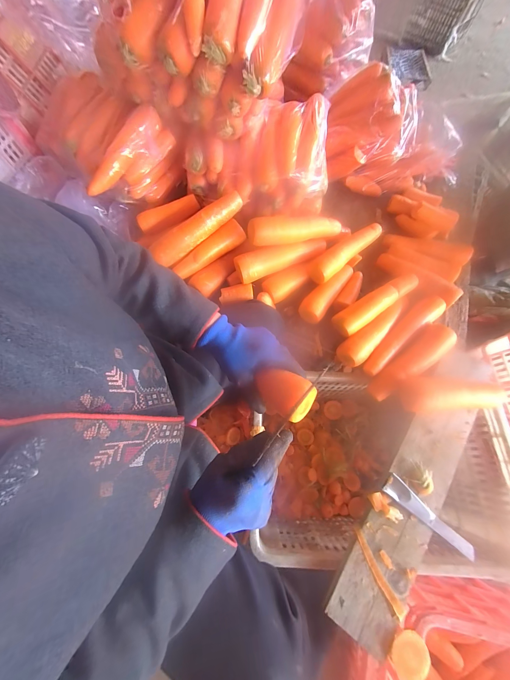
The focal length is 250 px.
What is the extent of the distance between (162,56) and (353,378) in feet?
2.249

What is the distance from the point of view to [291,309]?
59.9 centimetres

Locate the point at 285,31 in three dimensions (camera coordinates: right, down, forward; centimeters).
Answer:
(5.2, -52.4, 41.6)

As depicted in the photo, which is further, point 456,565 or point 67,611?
point 456,565

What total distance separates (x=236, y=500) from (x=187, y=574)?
0.089m

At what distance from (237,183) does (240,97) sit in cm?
13.7

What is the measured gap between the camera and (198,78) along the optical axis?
442mm

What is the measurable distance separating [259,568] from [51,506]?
340 millimetres

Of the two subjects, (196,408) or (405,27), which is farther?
(405,27)

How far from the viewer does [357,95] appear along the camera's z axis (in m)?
0.634

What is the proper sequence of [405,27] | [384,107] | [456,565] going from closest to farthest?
1. [456,565]
2. [384,107]
3. [405,27]

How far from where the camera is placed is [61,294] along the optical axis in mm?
201

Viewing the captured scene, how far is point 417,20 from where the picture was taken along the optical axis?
1.518m

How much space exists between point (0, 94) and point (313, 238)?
71.6 cm

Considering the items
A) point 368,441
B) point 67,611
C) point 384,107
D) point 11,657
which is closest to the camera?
point 11,657

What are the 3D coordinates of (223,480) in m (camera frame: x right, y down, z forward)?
(-0.033, 0.148, 0.258)

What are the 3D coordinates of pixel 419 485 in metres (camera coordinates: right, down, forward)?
(0.294, 0.261, 0.439)

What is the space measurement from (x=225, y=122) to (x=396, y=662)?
981 millimetres

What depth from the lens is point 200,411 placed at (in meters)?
0.395

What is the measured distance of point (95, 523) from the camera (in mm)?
181

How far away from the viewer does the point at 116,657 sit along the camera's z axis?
207 mm

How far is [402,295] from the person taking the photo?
1.837 ft

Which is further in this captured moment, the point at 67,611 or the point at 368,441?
the point at 368,441
